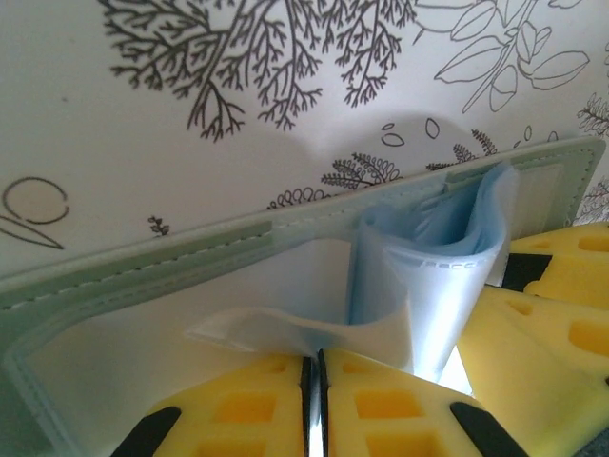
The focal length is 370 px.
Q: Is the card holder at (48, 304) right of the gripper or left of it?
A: left
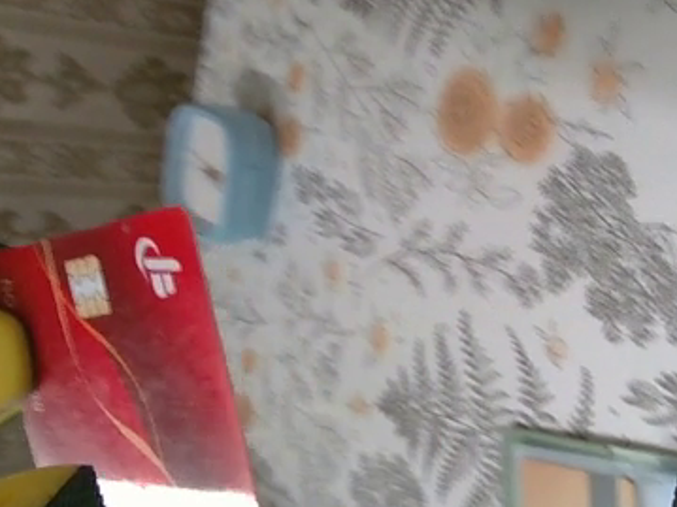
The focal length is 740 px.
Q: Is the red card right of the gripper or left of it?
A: left
